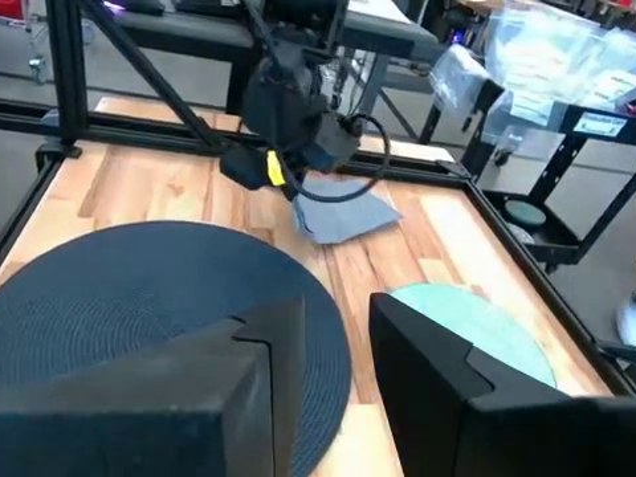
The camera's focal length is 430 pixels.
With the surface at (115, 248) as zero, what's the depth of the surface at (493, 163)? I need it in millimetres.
2507 mm
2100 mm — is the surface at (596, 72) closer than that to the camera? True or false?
true
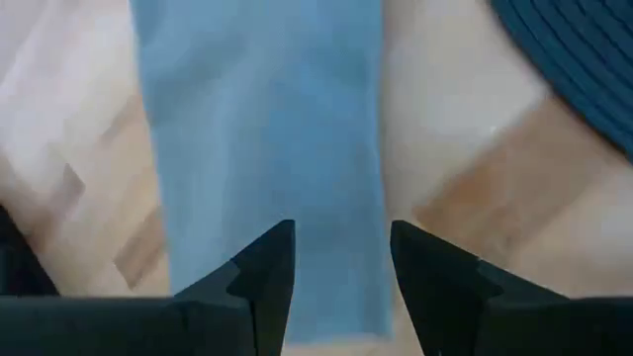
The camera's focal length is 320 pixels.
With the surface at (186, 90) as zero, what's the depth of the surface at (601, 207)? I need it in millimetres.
-50 mm
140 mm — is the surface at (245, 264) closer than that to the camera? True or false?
true
